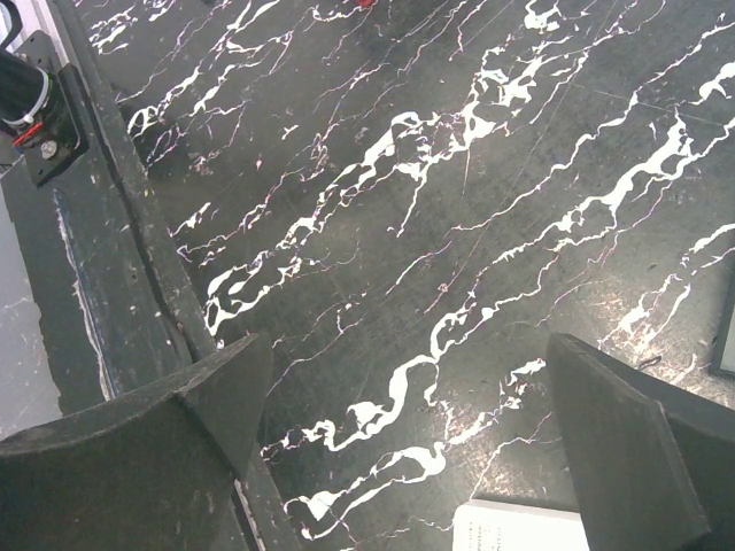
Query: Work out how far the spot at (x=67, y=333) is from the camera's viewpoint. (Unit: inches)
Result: Around 17.6 inches.
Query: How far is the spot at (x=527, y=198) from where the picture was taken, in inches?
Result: I'd say 11.6 inches.
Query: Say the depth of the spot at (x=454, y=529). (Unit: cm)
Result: I'd estimate 24.8 centimeters.
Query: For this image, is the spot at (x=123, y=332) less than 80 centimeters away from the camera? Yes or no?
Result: yes
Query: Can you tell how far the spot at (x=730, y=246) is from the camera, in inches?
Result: I'd estimate 9.4 inches.
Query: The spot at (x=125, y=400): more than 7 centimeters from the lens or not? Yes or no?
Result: yes
